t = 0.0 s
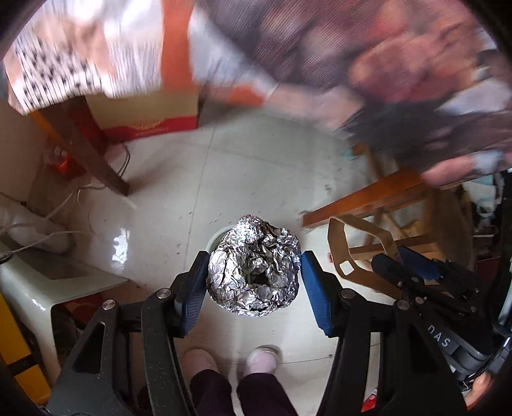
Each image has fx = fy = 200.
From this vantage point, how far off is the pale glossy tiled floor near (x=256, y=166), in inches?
27.7

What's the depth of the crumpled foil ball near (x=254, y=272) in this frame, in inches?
3.7

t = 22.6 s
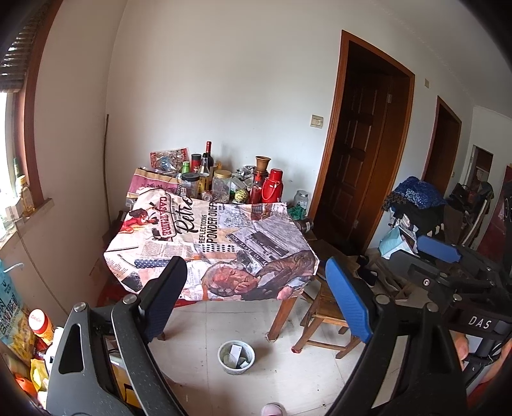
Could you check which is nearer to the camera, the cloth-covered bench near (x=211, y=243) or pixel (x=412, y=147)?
cloth-covered bench near (x=211, y=243)

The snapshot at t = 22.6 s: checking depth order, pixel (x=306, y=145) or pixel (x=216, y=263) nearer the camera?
pixel (x=216, y=263)

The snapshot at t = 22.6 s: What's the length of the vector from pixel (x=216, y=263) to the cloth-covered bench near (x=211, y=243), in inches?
4.2

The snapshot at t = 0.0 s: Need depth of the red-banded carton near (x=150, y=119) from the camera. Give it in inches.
20.9

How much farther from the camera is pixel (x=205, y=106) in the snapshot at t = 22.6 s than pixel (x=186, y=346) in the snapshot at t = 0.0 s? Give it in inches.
21.7

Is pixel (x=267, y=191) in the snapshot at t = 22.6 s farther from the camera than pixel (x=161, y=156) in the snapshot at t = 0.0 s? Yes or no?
yes

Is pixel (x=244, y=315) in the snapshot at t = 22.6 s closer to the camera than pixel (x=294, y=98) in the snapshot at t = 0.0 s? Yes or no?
no

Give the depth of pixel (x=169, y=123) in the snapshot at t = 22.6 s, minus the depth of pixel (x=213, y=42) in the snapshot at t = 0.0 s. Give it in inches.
37.5

